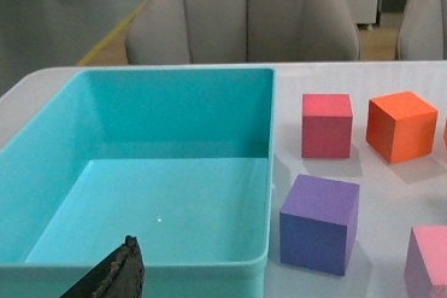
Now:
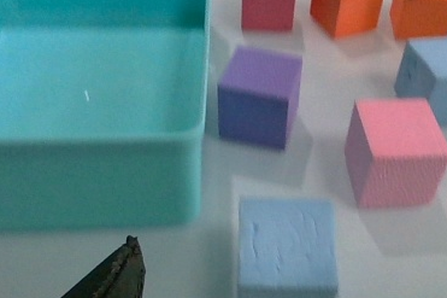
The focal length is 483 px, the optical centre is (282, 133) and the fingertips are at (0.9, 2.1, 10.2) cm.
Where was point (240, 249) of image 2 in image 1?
out of view
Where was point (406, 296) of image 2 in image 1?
out of view
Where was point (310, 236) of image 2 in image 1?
out of view
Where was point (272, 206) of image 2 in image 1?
out of view
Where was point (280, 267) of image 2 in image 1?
out of view
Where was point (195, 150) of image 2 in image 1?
[258, 277]
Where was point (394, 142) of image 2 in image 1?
out of view
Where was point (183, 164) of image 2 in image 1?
[247, 291]
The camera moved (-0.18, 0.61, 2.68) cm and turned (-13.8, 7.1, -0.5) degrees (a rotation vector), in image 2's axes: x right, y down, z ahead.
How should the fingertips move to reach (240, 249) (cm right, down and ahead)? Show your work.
Same point in image 1: out of view, so can't triangulate
Estimated depth: about 27.3 cm
Right of the camera = (x - centre x) * depth / focal length = (240 - 282) * 27.3 / 483 = -2.4 cm
Down from the camera = (y - centre y) * depth / focal length = (249 - 133) * 27.3 / 483 = 6.6 cm
From the fingertips = (right, down, depth) - fingertips = (-2.4, 6.6, 27.3) - (0.9, 2.1, 10.2) = (-3.3, 4.5, 17.1) cm
Between the fingers? no
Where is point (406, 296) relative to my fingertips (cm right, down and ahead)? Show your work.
Same point in image 1: out of view, so can't triangulate
Estimated depth: about 32.8 cm
Right of the camera = (x - centre x) * depth / focal length = (406 - 282) * 32.8 / 483 = 8.4 cm
Down from the camera = (y - centre y) * depth / focal length = (296 - 133) * 32.8 / 483 = 11.1 cm
From the fingertips = (right, down, depth) - fingertips = (8.4, 11.1, 32.8) - (0.9, 2.1, 10.2) = (7.5, 9.0, 22.6) cm
Between the fingers? no
